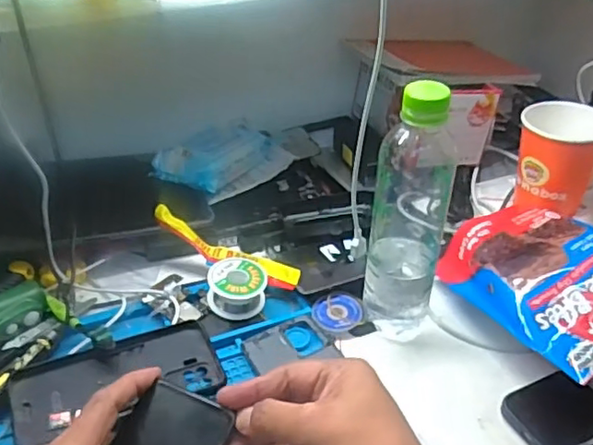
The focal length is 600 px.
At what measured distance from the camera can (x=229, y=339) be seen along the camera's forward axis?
53.9 centimetres

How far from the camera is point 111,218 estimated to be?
26.70 inches

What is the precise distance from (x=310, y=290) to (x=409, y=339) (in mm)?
101

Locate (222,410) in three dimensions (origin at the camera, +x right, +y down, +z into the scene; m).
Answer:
(-0.049, 0.125, 0.399)

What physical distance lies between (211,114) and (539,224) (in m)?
0.439

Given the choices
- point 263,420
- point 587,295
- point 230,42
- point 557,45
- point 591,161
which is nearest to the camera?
point 263,420

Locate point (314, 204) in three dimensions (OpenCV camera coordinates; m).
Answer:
(0.020, -0.020, 0.667)

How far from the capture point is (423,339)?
550 millimetres

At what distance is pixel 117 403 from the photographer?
38.3 cm

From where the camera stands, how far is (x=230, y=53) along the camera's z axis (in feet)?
2.597

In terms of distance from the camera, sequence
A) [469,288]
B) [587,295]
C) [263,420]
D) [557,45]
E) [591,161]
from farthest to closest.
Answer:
[557,45], [591,161], [469,288], [587,295], [263,420]

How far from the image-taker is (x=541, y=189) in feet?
2.093

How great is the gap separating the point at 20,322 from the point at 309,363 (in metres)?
0.283

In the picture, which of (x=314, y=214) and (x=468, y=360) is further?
(x=314, y=214)

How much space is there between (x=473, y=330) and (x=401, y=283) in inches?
3.74

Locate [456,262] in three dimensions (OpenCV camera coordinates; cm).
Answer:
(15.3, 3.9, 58.8)

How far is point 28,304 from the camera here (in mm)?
530

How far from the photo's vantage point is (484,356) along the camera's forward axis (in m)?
0.533

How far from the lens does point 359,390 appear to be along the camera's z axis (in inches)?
14.16

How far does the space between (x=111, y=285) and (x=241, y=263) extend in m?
0.138

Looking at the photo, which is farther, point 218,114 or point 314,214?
point 218,114

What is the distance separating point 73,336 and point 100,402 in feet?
0.549

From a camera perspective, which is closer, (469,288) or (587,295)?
(587,295)
